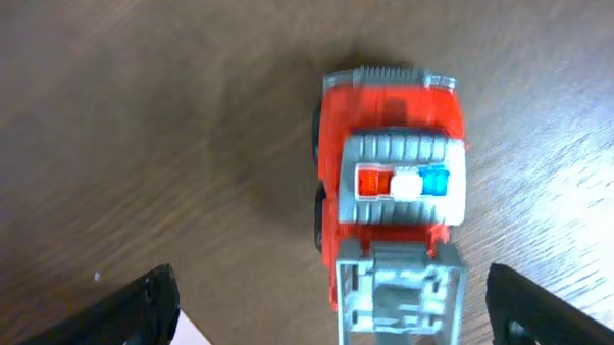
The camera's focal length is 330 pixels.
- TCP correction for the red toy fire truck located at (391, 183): 21 millimeters right, 23 millimeters up.
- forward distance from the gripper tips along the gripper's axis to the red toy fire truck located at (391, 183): 17 millimeters.
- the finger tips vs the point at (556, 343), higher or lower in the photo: Higher.
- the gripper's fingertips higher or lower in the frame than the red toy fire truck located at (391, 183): Lower.
